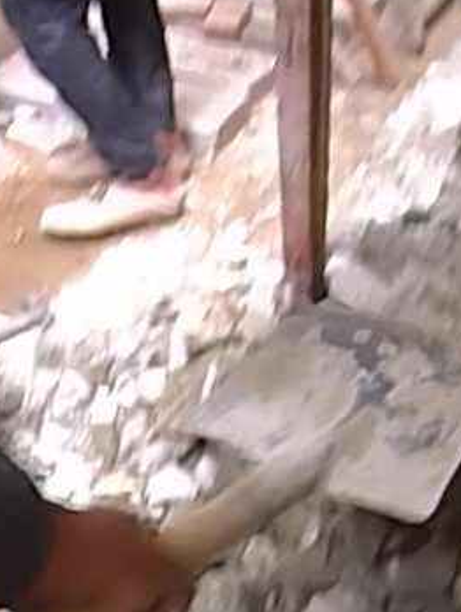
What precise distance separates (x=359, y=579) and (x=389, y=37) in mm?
1557

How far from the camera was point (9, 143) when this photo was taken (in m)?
2.050

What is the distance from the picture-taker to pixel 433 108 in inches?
85.85

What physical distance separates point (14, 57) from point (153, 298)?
0.774 metres

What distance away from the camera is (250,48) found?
2.188 meters

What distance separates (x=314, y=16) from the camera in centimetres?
124.0

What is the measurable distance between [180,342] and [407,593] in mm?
516

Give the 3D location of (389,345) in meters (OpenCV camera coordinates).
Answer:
(0.162, 0.040, 0.985)

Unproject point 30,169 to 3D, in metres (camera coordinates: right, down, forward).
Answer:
(-0.395, -0.274, 1.993)

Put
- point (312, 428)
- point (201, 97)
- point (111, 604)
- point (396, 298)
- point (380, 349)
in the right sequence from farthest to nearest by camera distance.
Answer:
1. point (201, 97)
2. point (396, 298)
3. point (380, 349)
4. point (312, 428)
5. point (111, 604)

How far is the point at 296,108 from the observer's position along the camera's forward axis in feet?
4.339

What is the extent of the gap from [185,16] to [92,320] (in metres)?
0.989

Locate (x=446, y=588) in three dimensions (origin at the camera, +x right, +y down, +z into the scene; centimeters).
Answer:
(22.7, 29.6, 102.5)

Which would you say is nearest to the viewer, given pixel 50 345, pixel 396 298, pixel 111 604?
pixel 111 604

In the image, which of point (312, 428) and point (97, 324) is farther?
point (97, 324)

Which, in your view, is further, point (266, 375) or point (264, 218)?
point (264, 218)

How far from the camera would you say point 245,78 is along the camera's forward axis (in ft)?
7.079

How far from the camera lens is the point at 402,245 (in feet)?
5.094

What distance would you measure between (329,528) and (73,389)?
1.700 feet

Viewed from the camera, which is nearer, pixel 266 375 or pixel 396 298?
pixel 266 375

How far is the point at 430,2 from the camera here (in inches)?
96.83

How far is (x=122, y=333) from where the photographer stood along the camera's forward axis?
1.577 meters

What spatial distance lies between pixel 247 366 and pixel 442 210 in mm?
769
